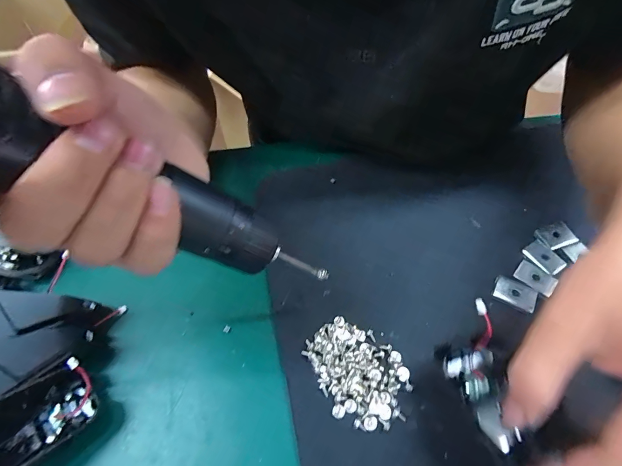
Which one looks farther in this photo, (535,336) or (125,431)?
(125,431)

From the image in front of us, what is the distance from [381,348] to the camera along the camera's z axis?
0.791 feet

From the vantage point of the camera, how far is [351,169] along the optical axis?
330 millimetres

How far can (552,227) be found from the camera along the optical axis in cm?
29.6

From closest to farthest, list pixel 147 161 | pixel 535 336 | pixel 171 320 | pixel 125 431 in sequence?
pixel 147 161 → pixel 535 336 → pixel 125 431 → pixel 171 320

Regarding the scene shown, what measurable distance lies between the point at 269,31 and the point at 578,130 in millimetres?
237

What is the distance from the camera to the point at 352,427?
0.707 ft

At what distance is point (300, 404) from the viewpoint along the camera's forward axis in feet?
0.743

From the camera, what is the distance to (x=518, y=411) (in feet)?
0.562

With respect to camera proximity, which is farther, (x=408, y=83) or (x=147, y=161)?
(x=408, y=83)

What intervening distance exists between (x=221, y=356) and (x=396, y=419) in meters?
0.123

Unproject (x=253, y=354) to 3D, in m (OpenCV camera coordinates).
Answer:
(-0.041, 0.086, 0.247)

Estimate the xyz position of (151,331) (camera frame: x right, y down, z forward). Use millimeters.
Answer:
(-119, 73, 261)

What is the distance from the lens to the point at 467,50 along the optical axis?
0.707ft

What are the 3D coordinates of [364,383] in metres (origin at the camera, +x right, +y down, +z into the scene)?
(0.035, 0.098, 0.227)

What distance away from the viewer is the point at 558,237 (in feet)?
0.938

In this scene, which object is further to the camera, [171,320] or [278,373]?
[171,320]

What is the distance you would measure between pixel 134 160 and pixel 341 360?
0.584ft

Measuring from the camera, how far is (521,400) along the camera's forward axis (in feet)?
0.562

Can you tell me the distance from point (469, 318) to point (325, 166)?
179 millimetres

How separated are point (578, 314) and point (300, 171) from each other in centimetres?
23.7

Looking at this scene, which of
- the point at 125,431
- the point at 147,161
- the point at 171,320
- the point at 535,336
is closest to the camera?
the point at 147,161
